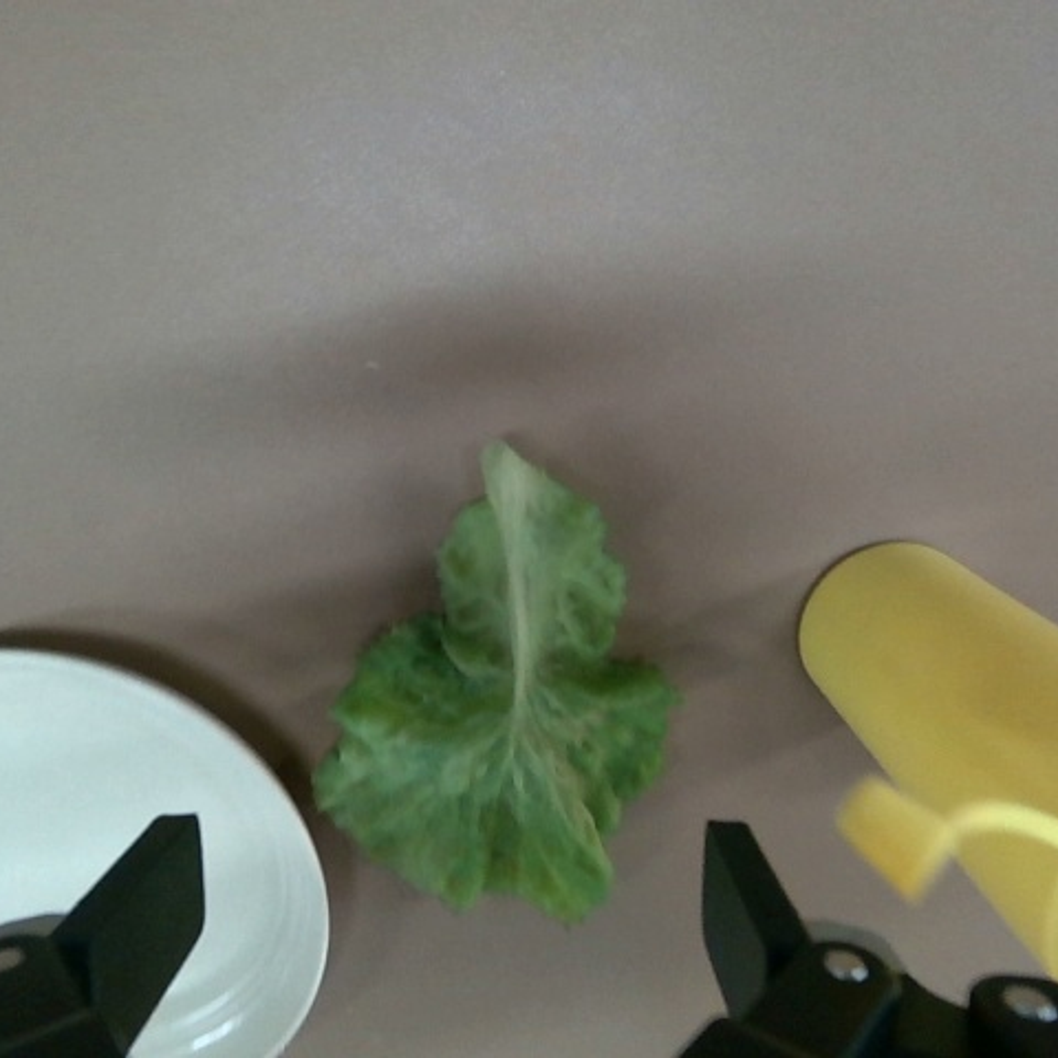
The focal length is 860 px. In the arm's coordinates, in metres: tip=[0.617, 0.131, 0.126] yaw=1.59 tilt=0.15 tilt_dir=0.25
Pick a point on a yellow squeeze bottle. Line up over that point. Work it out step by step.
Yellow squeeze bottle: at (1019, 750)
Going straight down, the gripper lands at: (467, 618)
Error right in the image ≈ 0.124 m
Error up in the image ≈ 0.004 m
Image right, in the arm's axes = (cos(yaw), sin(yaw)) = (cos(1.59), sin(1.59)) = (-0.019, 1.000)
Image up, in the arm's axes = (-sin(yaw), cos(yaw)) = (-1.000, -0.019)
Move = error right · image right + error up · image up = 0.124 · (-0.019, 1.000) + 0.004 · (-1.000, -0.019) = (-0.006, 0.124) m
Goal = tip + move = (0.617, 0.131) + (-0.006, 0.124) = (0.611, 0.255) m
Distance to move = √((-0.006)² + 0.124²) = 0.124 m
Lined up before the move (within 0.02 m)? 0.124 ≥ 0.02, so no
